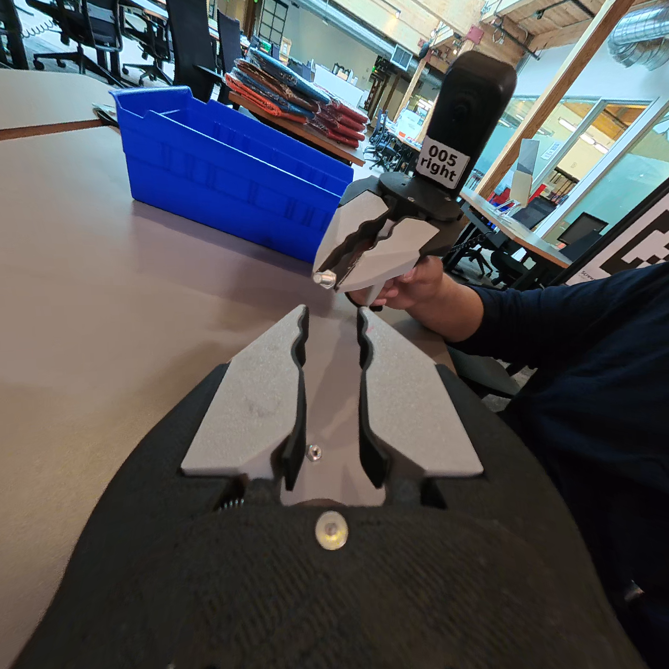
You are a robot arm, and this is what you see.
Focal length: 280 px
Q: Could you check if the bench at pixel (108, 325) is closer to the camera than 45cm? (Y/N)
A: Y
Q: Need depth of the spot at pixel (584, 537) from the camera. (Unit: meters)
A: 0.262m
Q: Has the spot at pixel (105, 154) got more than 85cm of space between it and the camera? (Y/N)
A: N
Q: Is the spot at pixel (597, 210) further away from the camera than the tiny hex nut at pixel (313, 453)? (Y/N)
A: Y
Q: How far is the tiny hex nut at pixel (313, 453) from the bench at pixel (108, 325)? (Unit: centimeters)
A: 18.0cm
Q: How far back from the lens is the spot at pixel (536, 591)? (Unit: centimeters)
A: 4.3cm
